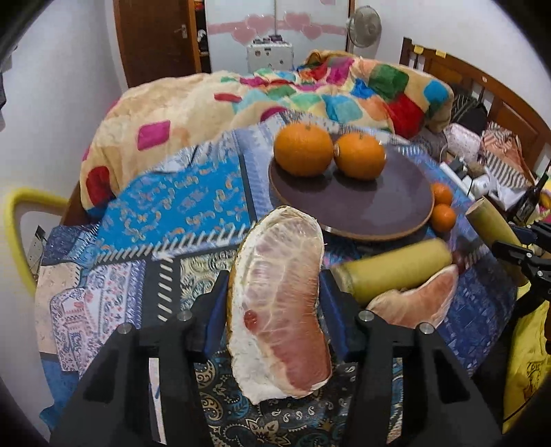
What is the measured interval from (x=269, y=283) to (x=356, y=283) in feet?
0.205

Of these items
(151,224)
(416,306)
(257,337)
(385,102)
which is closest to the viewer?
(257,337)

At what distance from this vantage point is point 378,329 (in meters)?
0.066

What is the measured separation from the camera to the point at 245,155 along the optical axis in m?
0.277

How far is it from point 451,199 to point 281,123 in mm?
332

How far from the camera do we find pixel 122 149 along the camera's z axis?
0.422 m

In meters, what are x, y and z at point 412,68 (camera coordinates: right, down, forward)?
(1.021, -1.151, 1.013)

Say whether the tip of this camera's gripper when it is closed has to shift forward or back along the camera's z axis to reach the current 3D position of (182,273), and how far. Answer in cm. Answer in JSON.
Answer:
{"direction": "forward", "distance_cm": 3.9}

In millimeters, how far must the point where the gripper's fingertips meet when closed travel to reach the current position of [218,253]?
73

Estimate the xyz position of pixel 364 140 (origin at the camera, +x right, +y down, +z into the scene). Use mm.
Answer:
(98, -90, 208)

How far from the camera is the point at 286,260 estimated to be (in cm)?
11.2

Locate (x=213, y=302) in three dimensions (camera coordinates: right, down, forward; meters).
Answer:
(-0.028, 0.036, 0.087)

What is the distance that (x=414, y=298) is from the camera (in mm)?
114

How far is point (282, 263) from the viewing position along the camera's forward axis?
0.361ft

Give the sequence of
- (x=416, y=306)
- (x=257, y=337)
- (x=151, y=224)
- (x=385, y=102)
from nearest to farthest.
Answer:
(x=257, y=337) < (x=416, y=306) < (x=151, y=224) < (x=385, y=102)

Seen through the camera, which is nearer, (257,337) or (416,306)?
(257,337)

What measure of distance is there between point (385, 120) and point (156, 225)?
2.001 feet

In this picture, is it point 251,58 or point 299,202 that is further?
point 251,58

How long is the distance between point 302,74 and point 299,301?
109.8 centimetres

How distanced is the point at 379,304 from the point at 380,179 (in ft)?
0.577

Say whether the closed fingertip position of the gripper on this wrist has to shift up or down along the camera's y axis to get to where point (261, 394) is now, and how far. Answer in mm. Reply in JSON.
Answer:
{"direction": "down", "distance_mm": 52}

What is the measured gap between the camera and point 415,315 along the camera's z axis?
4.31 inches

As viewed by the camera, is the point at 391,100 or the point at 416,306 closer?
the point at 416,306

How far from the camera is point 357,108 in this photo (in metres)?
0.510

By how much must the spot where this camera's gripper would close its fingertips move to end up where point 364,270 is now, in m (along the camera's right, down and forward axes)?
(0.061, -0.002, 0.003)

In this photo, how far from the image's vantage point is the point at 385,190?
0.726ft
